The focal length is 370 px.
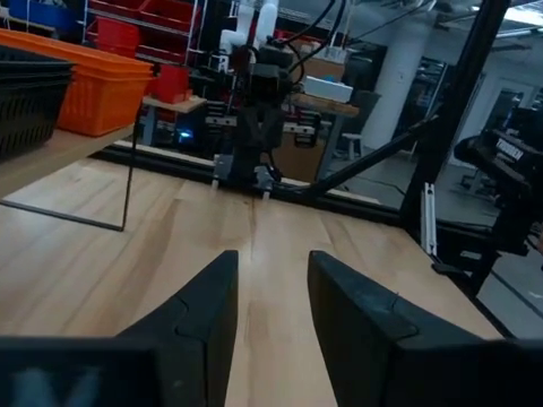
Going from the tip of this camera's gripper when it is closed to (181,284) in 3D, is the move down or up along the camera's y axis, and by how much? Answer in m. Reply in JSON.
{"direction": "down", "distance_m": 0.074}

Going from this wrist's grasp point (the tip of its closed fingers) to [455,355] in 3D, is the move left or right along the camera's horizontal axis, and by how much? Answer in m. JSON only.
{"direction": "right", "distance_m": 0.021}

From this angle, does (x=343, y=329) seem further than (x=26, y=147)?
No

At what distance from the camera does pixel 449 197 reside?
4.306 metres

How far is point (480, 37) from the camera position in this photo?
0.708 m

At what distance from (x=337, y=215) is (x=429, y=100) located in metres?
4.779

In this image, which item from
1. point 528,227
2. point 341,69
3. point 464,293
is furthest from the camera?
point 341,69

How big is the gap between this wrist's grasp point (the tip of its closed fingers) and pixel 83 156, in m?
0.282

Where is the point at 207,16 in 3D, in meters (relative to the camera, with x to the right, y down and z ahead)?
(-0.678, -1.974, 3.832)

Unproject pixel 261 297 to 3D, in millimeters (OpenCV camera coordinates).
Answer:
(-12, 113, 436)

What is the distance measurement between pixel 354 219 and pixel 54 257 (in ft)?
1.913

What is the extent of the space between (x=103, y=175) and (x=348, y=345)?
681 mm

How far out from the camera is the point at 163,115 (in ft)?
9.013

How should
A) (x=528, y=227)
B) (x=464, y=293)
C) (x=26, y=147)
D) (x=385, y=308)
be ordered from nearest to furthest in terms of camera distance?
1. (x=385, y=308)
2. (x=26, y=147)
3. (x=464, y=293)
4. (x=528, y=227)

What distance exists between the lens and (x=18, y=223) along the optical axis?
0.444 metres

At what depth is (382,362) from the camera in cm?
6.5

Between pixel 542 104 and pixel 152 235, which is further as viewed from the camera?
pixel 542 104

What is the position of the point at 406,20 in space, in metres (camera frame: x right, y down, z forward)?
(1.672, -2.274, 4.687)

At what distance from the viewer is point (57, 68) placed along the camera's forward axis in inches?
9.94

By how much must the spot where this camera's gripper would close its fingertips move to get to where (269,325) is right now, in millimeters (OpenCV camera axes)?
(-5, 111, 285)

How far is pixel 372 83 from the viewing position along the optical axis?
4.825m

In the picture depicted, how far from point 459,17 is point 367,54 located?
1255mm

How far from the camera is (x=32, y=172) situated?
247 millimetres

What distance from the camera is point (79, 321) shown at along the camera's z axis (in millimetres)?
323

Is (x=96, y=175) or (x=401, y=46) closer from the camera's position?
(x=96, y=175)

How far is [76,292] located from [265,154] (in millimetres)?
800

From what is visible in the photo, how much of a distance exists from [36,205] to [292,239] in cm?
39.4
